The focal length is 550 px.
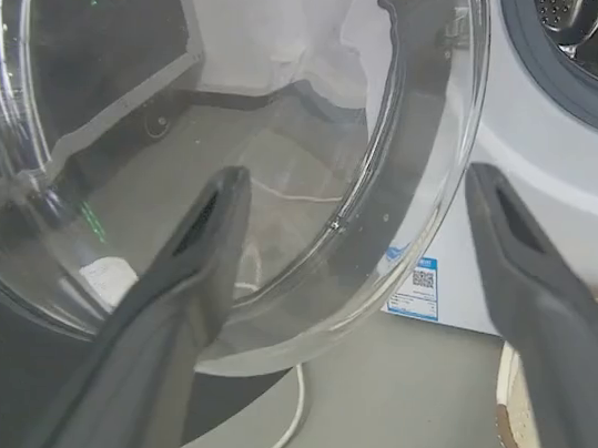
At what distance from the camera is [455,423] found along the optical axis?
644 mm

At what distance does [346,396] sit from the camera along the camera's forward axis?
70.1cm

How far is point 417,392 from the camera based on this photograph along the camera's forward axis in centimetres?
68.5

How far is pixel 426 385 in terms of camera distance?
2.261 feet

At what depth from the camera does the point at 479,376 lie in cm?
68.2

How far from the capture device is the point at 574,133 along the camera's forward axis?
49.3 cm

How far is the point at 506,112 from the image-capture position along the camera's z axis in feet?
1.675

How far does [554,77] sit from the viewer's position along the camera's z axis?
468 millimetres

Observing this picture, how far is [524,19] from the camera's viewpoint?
0.445 metres
